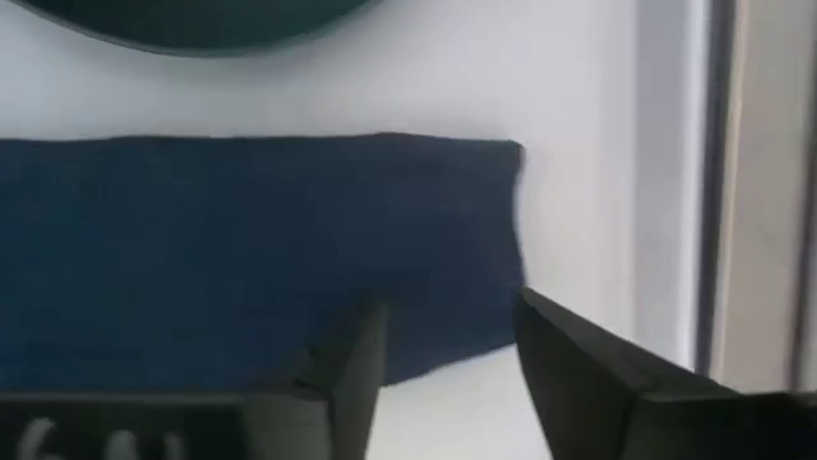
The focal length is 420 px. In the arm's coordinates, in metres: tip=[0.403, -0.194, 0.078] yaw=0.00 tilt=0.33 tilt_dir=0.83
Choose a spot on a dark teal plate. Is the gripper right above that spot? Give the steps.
Dark teal plate: pixel (194, 27)
Where the gripper would land: (402, 260)
Error right in the picture ≈ -0.074 m
Error up in the picture ≈ 0.085 m
Picture right, in the arm's axes = (cos(yaw), sin(yaw)) = (cos(0.00), sin(0.00)) = (1.000, 0.000)
Picture up, in the arm's axes = (-sin(yaw), cos(yaw)) = (0.000, 1.000)
Move = error right × picture right + error up × picture up = -0.074 × (1.000, 0.000) + 0.085 × (0.000, 1.000) = (-0.074, 0.085) m
Goal = tip + move = (0.403, -0.194) + (-0.074, 0.085) = (0.329, -0.109) m
Distance to move = √((-0.074)² + 0.085²) = 0.113 m
Lined up (within 0.02 m)? 0.113 ≥ 0.02, so no
